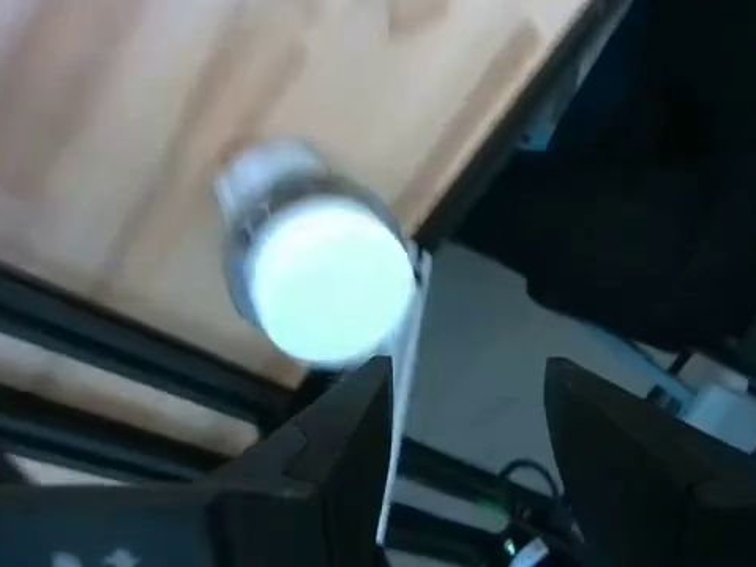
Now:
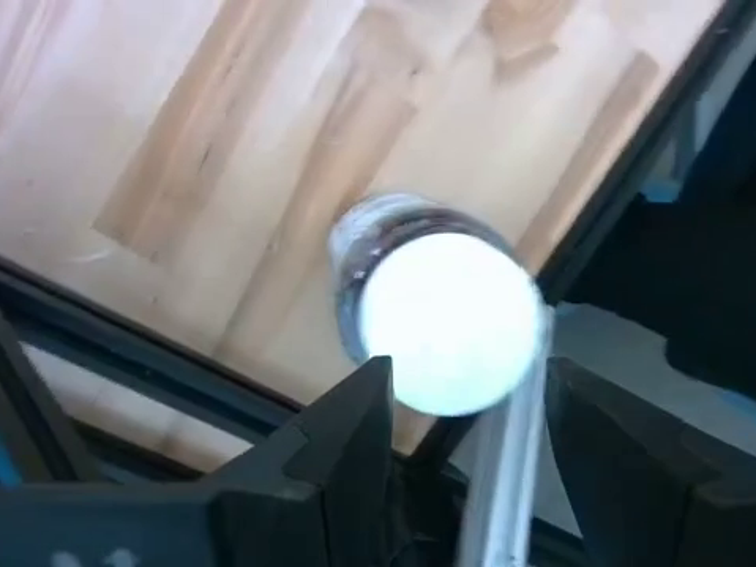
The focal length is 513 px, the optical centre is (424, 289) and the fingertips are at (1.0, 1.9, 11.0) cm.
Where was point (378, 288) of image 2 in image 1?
[271, 254]
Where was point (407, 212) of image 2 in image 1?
[298, 179]
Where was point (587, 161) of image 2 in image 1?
[471, 119]
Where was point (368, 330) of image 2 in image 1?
[260, 292]
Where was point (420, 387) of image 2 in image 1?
[305, 338]
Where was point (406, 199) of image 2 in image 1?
[297, 160]
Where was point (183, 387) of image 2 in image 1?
[59, 329]
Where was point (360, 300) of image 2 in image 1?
[250, 258]
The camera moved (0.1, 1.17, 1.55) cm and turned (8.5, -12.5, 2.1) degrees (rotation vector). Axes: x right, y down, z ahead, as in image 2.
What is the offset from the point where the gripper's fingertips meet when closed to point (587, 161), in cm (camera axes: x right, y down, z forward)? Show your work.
Match in image 1: (471, 119)
Lens distortion: small
With the camera's turn undone = (471, 119) rotated by (-8.5, 12.5, -2.1) degrees = (579, 191)
Parallax in y = 191 − 161 = 30 px
Pixels from centre = 191 − 289 = -98 px
Depth = (focal length × move down − pixels from centre × move ahead) / parallax = (513 × 1.17 − (-98) × 1.55) / 30 = (600.21 − (-151.9)) / 30 = 752.11 / 30 = 25.1 cm
Right of the camera = (x − centre x) × depth / focal length = (587 − 424) × 25.1 / 513 = 8.0 cm
Down from the camera = (y − centre y) × depth / focal length = (161 − 289) × 25.1 / 513 = -6.3 cm
From the fingertips = (right, down, depth) − fingertips = (8.0, -6.3, 25.1) − (1.0, 1.9, 11.0) = (7.0, -8.2, 14.1) cm
Would the fingertips close on that exact spot? no
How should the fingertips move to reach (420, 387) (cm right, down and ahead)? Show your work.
Match in image 1: (305, 338)
Lens distortion: small
With the camera's turn undone = (305, 338) rotated by (-8.5, 12.5, -2.1) degrees = (421, 417)
Parallax in y = 417 − 387 = 30 px
Pixels from centre = 417 − 289 = 128 px
Depth = (focal length × move down − pixels from centre × move ahead) / parallax = (513 × 1.17 − 128 × 1.55) / 30 = (600.21 − 198.4) / 30 = 401.81 / 30 = 13.4 cm
Right of the camera = (x − centre x) × depth / focal length = (420 − 424) × 13.4 / 513 = -0.1 cm
Down from the camera = (y − centre y) × depth / focal length = (387 − 289) × 13.4 / 513 = 2.6 cm
From the fingertips = (right, down, depth) − fingertips = (-0.1, 2.6, 13.4) − (1.0, 1.9, 11.0) = (-1.1, 0.7, 2.4) cm
Would the fingertips close on that exact spot? no
